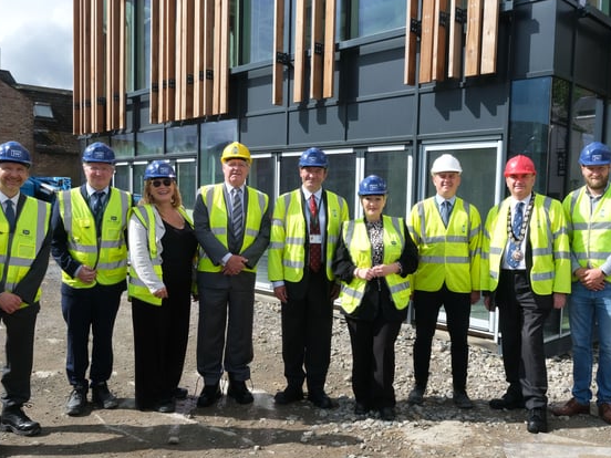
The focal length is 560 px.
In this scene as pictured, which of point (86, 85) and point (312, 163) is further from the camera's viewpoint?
point (86, 85)

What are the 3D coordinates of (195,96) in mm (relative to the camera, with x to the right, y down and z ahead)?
(-2138, -2567, 10819)

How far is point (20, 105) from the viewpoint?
28.7 metres

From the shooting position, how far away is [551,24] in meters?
6.24

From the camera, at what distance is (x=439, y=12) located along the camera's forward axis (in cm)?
693

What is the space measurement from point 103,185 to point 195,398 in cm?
208

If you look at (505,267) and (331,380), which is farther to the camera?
(331,380)

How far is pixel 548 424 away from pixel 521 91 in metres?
3.77

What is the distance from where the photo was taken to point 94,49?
14.3 meters

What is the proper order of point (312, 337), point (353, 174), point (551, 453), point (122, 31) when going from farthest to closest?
point (122, 31) > point (353, 174) > point (312, 337) > point (551, 453)

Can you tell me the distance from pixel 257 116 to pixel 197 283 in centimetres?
568

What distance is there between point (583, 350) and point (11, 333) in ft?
15.0

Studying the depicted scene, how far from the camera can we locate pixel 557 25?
627 centimetres

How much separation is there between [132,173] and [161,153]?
1524 mm

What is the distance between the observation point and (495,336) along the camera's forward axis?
6.92m

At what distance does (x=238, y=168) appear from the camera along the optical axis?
15.8 ft

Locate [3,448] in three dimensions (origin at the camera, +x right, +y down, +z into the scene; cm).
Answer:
(-218, 158, 401)

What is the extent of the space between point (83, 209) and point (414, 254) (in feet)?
8.93

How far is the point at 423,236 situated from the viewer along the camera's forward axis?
4949mm

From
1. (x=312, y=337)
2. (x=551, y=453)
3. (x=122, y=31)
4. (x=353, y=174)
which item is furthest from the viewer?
(x=122, y=31)

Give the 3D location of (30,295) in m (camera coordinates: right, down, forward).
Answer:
(-2.01, 0.49, 4.06)

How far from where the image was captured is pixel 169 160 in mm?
12244

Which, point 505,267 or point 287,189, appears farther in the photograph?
point 287,189
